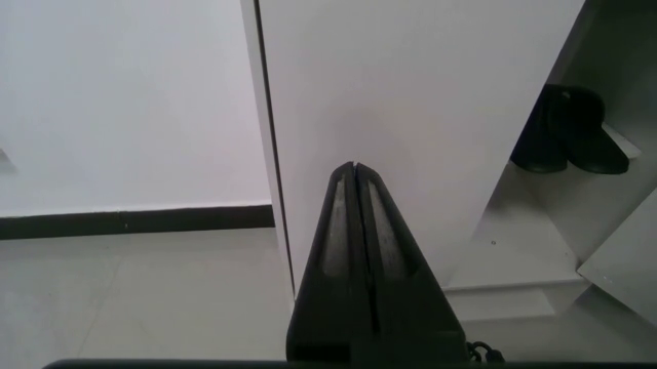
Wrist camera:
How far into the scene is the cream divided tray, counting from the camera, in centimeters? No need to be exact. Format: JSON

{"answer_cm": null}

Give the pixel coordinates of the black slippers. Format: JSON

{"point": [569, 133]}

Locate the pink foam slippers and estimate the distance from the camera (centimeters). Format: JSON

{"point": null, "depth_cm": null}

